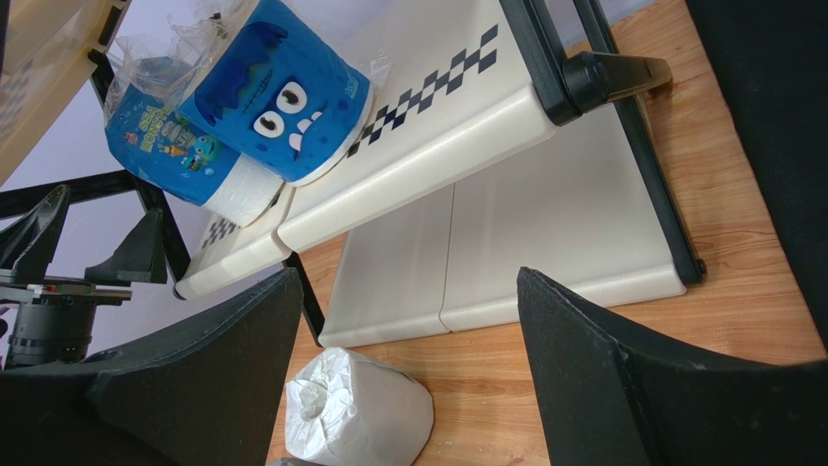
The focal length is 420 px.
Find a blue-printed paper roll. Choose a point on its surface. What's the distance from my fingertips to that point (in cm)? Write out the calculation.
Where the fingertips would meet: at (406, 279), depth ≈ 14.9 cm
Blue-printed paper roll: at (277, 99), depth ≈ 27.7 cm
Ahead = object depth - fingertip depth = 27.7 - 14.9 = 12.8 cm
Right of the fingertips ≈ -8.7 cm
Down from the fingertips ≈ -10.5 cm
Straight-line distance = √(ahead² + right² + down²) = √(12.8² + (-8.7)² + (-10.5)²) = 18.7 cm
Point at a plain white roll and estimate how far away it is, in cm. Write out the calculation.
Pixel: (242, 198)
Edges: (224, 179), (264, 209)
Size in the image = √((264 - 224)² + (209 - 179)²) = 50 px
Real size ≈ 4.2 cm
Depth = focal length · real size / size in the image = 420 · 4.2 / 50 = 35.3 cm
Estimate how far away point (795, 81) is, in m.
0.320
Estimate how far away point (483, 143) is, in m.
0.202
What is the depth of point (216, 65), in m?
0.255
